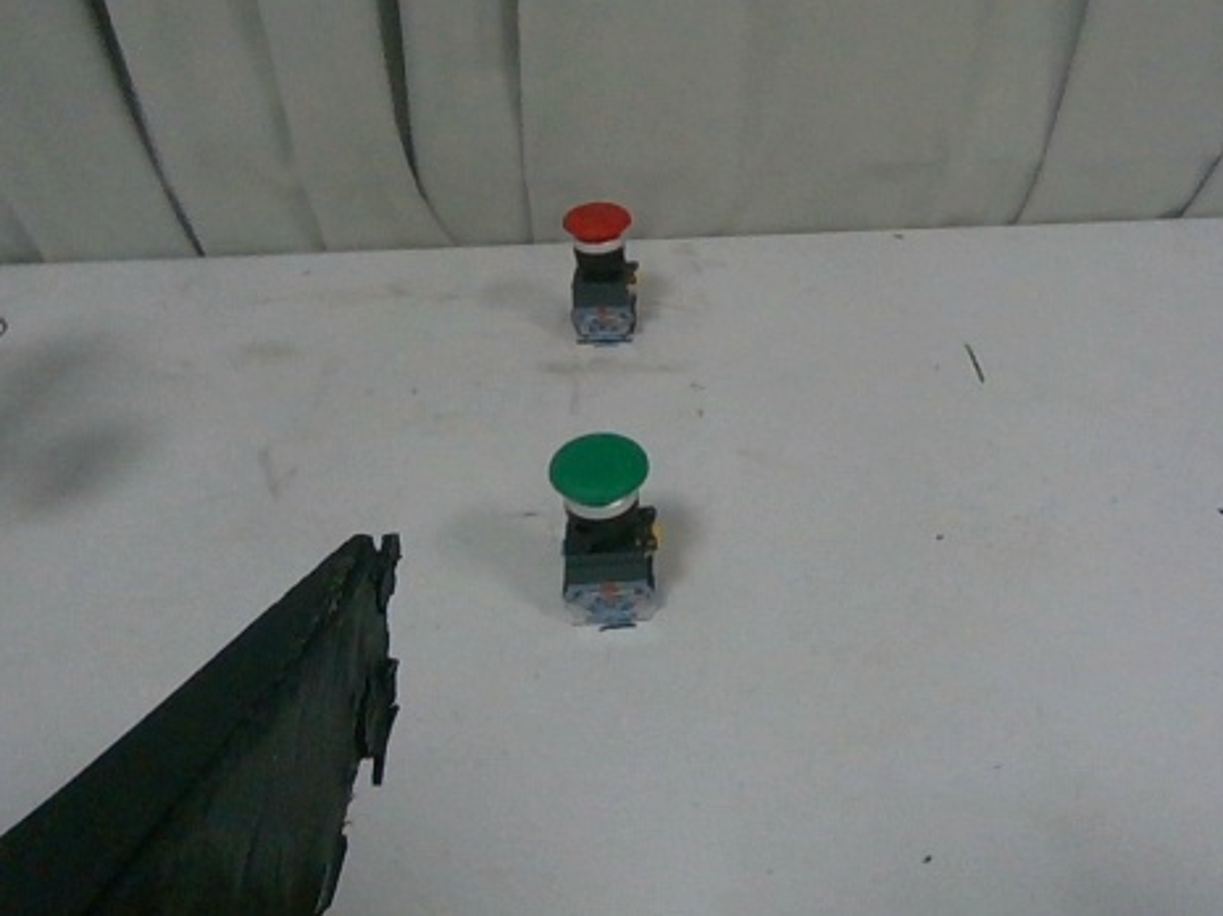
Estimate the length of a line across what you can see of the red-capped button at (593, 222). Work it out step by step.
Actual span: about 3.7 cm
Edges: (564, 222), (629, 222)
Span in pixels = 629 - 564 = 65 px
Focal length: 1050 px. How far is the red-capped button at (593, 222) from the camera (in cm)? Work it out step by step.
Distance from the camera = focal length * actual span / span in pixels = 1050 * 3.7 / 65 = 59.8 cm
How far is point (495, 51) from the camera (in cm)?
62.8
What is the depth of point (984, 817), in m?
0.355
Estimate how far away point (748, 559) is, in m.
0.462
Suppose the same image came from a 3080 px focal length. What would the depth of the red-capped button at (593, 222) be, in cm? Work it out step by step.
Distance from the camera = focal length * actual span / span in pixels = 3080 * 3.7 / 65 = 175.3 cm
